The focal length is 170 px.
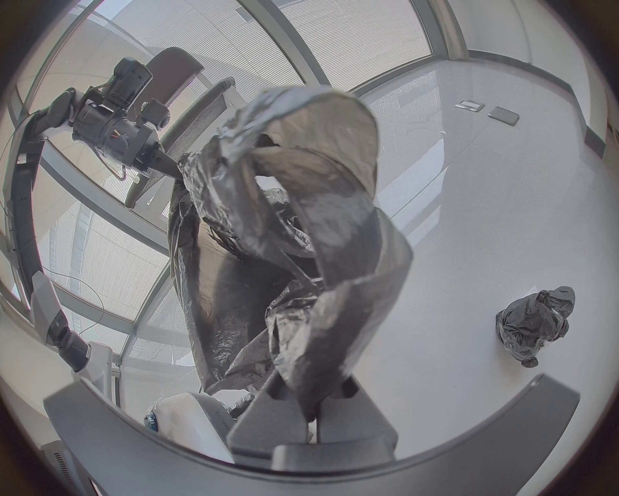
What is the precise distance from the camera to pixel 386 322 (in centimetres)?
29.3
